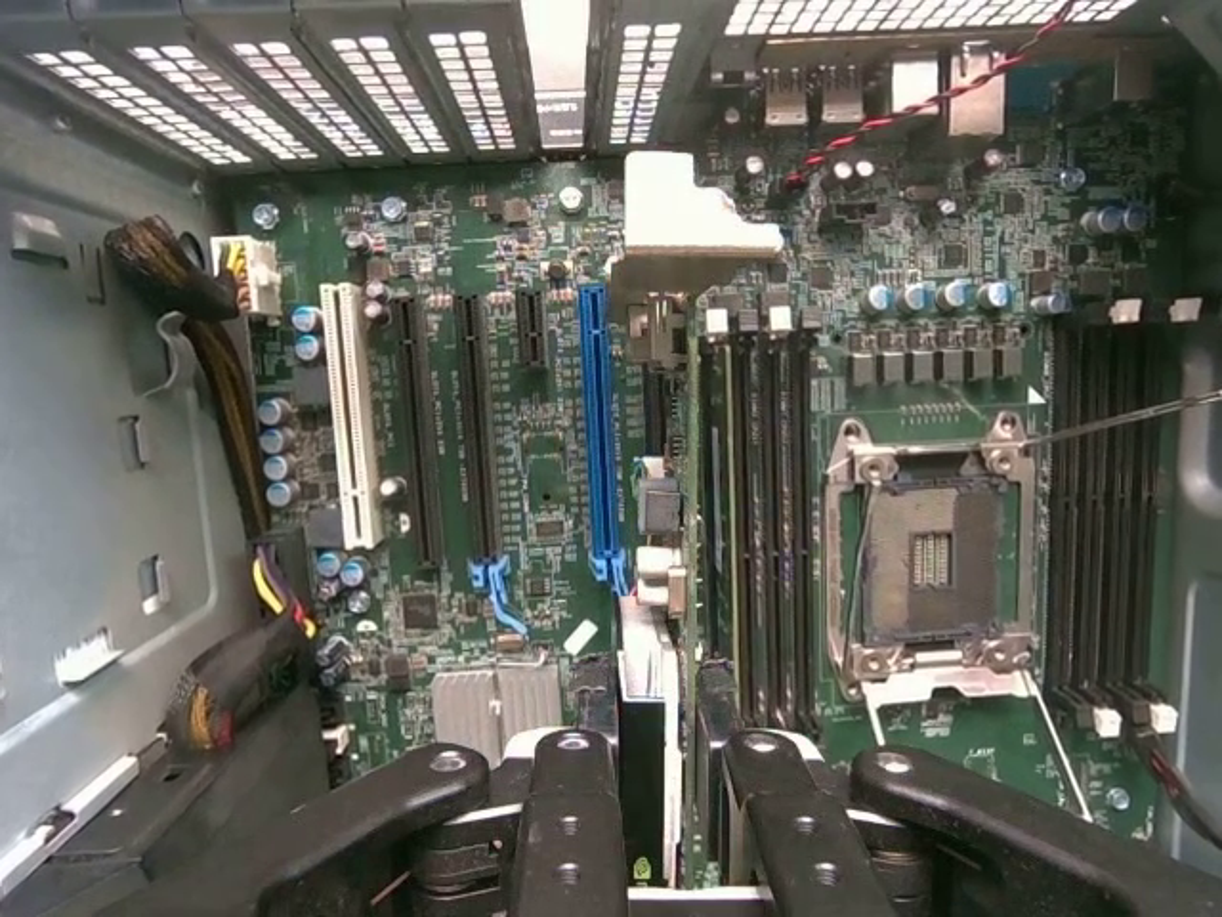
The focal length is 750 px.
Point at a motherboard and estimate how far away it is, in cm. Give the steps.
Pixel: (520, 459)
Opposite edges: (260, 441), (1165, 469)
Apparent size = sqrt((1165 - 260)**2 + (469 - 441)**2) = 905 px
Real size ~ 31.7 cm
Distance from the camera = focal length * real size / apparent size = 750 * 31.7 / 905 = 26.3 cm
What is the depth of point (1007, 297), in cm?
25.3
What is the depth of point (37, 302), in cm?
16.5
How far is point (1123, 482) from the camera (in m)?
0.27
